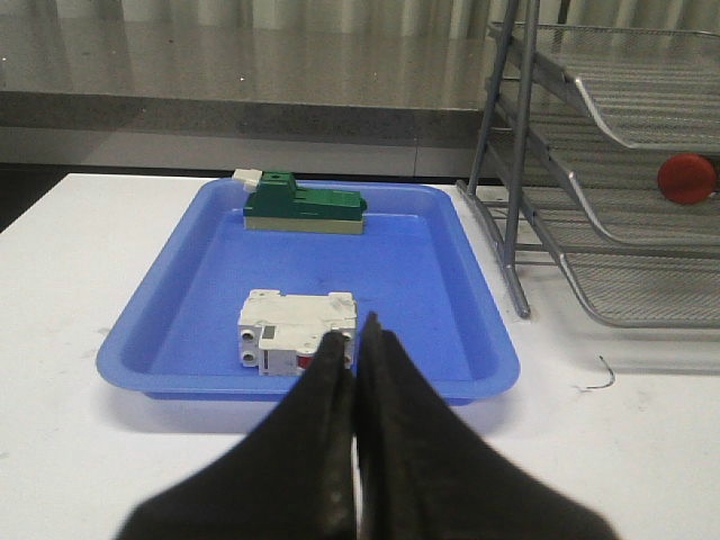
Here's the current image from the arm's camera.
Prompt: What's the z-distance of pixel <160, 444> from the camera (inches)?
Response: 12.4

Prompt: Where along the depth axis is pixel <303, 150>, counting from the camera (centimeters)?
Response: 67.0

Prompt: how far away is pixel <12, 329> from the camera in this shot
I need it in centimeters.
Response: 40.0

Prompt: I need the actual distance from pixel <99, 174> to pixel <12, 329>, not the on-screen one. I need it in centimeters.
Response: 30.6

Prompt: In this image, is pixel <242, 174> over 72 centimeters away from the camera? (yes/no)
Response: no

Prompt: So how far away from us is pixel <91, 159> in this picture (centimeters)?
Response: 66.9

